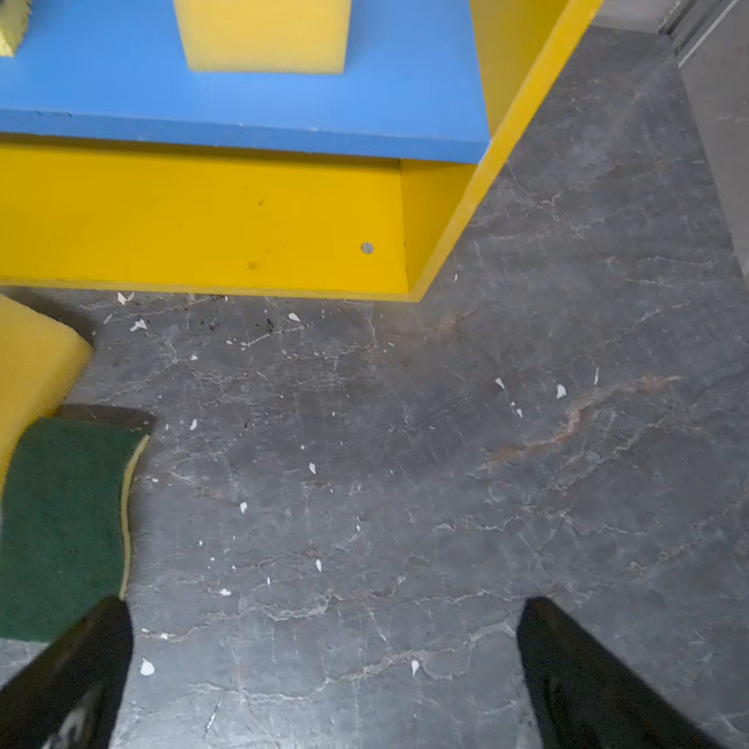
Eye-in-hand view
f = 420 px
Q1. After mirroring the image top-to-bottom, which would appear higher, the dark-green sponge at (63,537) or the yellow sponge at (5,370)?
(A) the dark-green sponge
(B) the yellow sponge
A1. A

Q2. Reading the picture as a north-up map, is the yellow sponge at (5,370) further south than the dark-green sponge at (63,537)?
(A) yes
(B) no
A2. B

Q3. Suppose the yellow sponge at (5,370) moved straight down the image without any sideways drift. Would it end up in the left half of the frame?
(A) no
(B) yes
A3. B

